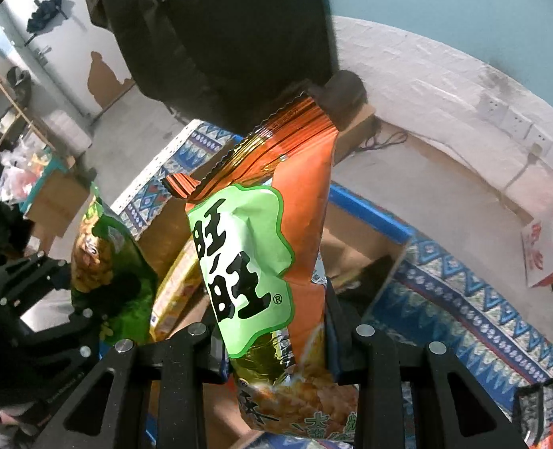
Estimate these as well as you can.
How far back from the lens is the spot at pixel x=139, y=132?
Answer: About 50.3in.
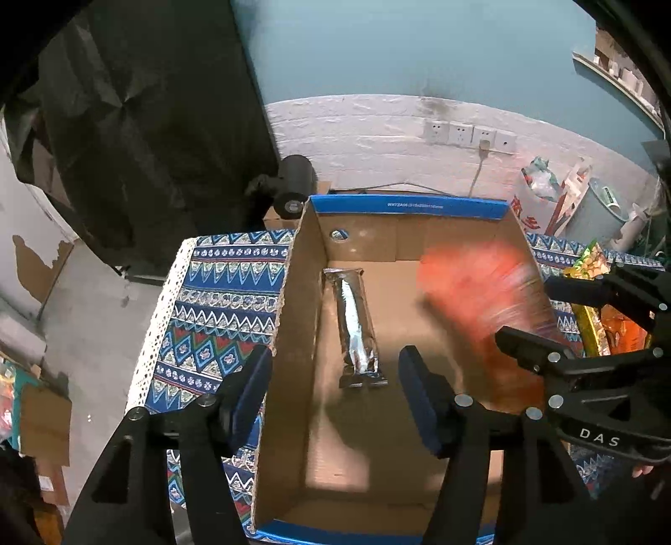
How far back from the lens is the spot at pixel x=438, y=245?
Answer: About 11.6in.
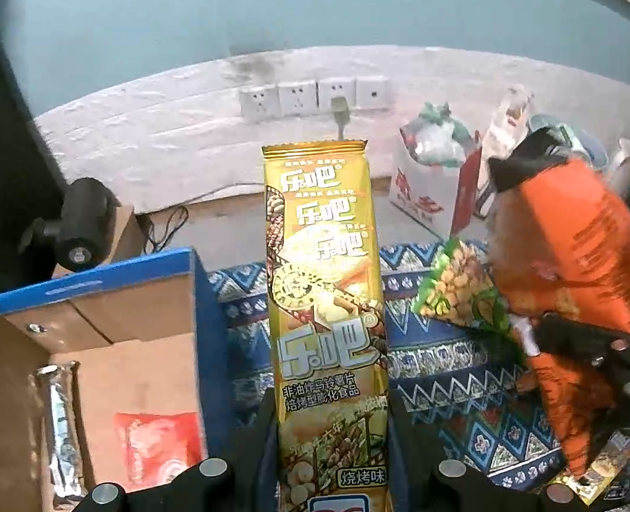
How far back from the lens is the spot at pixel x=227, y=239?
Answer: About 35.8in.
